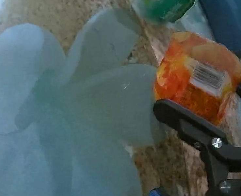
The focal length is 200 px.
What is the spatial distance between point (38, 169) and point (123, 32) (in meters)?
0.137

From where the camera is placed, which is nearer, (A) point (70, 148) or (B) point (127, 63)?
(A) point (70, 148)

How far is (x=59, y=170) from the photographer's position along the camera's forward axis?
12.6 cm

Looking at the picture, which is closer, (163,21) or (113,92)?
(113,92)

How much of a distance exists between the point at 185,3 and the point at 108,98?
115mm

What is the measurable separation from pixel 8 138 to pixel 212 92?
137 mm

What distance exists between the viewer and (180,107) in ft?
0.412

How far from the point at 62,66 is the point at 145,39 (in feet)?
0.295

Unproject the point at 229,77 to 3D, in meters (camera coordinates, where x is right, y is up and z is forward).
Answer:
(0.072, 0.016, 0.118)

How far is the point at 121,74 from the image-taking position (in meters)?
0.168

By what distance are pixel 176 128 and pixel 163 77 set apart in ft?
0.117

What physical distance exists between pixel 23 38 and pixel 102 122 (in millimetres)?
89

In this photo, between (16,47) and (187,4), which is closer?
(16,47)

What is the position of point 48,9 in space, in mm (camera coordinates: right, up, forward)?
(-56, 79, 154)

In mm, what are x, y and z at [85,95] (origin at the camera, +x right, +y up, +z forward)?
(-26, 2, 148)

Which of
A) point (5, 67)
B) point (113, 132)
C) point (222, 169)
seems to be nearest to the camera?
point (222, 169)

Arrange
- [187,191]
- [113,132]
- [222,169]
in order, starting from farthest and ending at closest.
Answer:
[187,191] > [113,132] > [222,169]

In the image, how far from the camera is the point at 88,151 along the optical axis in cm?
13.8

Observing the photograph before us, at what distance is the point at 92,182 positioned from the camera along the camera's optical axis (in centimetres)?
13.4

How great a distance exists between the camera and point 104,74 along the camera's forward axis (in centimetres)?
16.0

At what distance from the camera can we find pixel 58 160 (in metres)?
0.127

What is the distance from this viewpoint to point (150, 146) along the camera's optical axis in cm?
16.4

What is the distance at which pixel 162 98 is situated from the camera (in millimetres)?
131
